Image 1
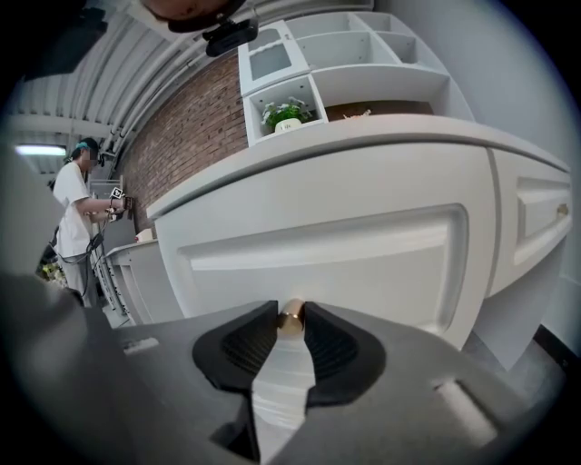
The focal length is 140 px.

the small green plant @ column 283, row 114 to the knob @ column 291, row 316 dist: 0.643 metres
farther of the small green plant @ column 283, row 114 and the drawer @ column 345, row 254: The small green plant
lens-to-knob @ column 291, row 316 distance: 0.098 metres
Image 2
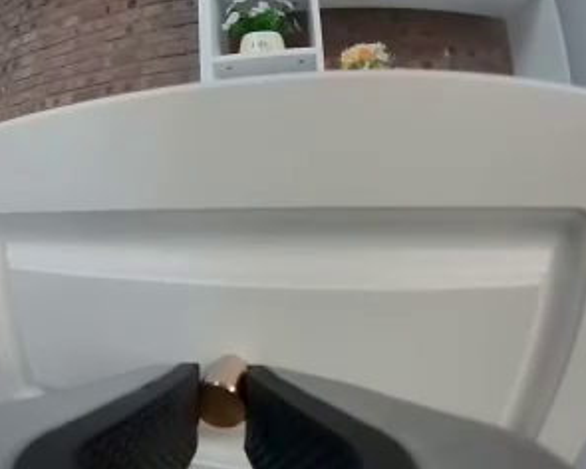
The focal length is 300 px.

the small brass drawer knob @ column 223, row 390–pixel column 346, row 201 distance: 0.080 metres
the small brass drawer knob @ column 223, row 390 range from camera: 0.101 metres
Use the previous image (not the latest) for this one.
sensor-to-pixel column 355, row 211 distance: 0.091 metres
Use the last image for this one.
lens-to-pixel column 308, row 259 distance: 0.111 metres
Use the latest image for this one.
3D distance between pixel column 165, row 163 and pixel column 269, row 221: 0.043 metres
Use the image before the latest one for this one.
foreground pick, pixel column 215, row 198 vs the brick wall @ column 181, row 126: Pixel column 215, row 198
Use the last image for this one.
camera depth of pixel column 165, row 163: 0.099 metres
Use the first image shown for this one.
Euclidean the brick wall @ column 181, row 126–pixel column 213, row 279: 1.623 metres
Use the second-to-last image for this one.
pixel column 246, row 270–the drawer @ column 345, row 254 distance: 0.084 metres
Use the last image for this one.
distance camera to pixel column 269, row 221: 0.107 metres
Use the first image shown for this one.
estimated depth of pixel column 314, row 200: 0.096 metres
